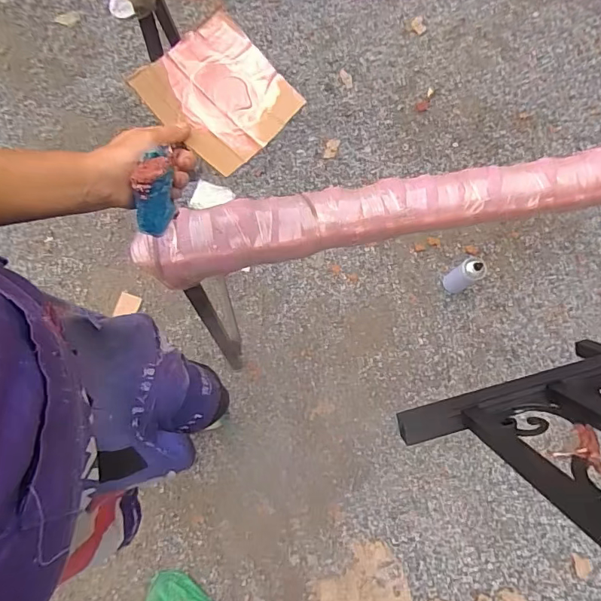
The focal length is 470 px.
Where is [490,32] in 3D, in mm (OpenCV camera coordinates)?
(625, -882, 1524)

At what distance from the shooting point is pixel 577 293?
1385mm

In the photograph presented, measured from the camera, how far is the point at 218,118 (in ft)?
1.78

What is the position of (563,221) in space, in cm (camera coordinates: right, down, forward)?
(80.0, -23.9, 141.6)

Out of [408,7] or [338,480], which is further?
[408,7]

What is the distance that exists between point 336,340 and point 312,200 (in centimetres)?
62.3

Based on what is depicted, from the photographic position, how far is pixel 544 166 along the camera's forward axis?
813 mm

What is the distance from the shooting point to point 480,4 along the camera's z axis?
1518mm

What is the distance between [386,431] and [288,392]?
0.953 ft

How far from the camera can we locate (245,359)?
1315 millimetres

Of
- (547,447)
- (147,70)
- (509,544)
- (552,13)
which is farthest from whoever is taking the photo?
(552,13)

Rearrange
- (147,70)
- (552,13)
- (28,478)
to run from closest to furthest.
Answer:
(28,478), (147,70), (552,13)

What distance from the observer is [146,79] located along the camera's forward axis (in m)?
0.52

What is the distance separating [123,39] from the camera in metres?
1.41

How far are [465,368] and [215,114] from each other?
105.2 centimetres

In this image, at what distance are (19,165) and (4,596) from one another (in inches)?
13.45

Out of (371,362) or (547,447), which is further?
(371,362)

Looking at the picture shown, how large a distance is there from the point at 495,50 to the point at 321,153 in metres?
0.69

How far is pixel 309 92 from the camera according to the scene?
4.626ft

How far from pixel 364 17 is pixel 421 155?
19.14 inches

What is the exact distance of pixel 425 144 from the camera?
1.43 metres

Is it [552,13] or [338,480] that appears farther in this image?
[552,13]

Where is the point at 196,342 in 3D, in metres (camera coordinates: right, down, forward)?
(-0.293, 0.118, 1.316)
